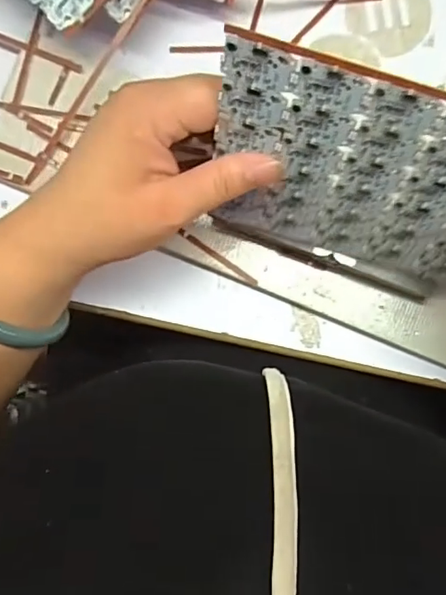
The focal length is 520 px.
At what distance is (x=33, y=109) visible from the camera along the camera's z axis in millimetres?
332

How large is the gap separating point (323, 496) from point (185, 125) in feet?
0.604

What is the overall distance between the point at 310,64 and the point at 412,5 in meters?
0.189

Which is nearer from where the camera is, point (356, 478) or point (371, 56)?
point (356, 478)

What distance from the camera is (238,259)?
0.322 meters

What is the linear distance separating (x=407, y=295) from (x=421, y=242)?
0.185 ft

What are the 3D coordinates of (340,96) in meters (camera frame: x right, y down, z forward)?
(0.048, -0.080, 0.212)

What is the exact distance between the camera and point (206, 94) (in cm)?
23.9

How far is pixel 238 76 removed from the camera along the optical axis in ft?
0.718

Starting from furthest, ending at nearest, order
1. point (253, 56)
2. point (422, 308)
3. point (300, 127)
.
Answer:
point (422, 308), point (300, 127), point (253, 56)

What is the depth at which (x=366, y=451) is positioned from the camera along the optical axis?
24.1 centimetres

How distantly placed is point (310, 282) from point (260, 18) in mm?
171

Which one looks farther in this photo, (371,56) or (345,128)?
(371,56)

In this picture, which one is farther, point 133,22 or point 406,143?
point 133,22

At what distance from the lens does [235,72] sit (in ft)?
0.715

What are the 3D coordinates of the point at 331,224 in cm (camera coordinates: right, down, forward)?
(5.9, -3.8, 27.7)

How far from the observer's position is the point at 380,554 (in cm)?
22.2

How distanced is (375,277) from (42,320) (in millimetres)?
188

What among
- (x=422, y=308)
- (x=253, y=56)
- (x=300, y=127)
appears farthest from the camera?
(x=422, y=308)

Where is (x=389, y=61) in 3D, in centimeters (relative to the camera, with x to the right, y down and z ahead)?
(10.7, -15.0, 33.6)

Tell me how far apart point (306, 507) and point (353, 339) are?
0.125 meters

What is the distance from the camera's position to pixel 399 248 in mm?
275

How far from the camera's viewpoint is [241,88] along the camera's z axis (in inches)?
8.76
